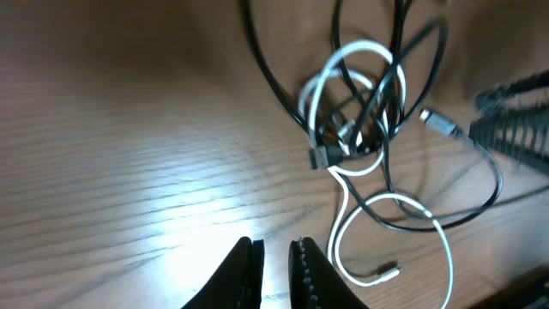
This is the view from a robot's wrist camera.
### Give me the range from the camera to pixel 216,205. (Unit: centimetres) Format: JSON
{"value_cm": 18.3}

### What's the depth to pixel 81,237 in centimetres? Format: JSON
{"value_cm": 15.8}

### Need to know if pixel 130,267 is further from the camera than pixel 9,202. Format: JSON
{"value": true}

### Compute the depth of pixel 531,21 in camera coordinates. (Unit: centimetres) Format: JSON
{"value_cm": 24.7}

### Estimate the camera's range to pixel 310,112. (Unit: centimetres) Format: JSON
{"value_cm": 18.5}

### Let me check the distance from pixel 531,21 to pixel 216,205. (Unit: centimetres) Format: JSON
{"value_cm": 31.4}

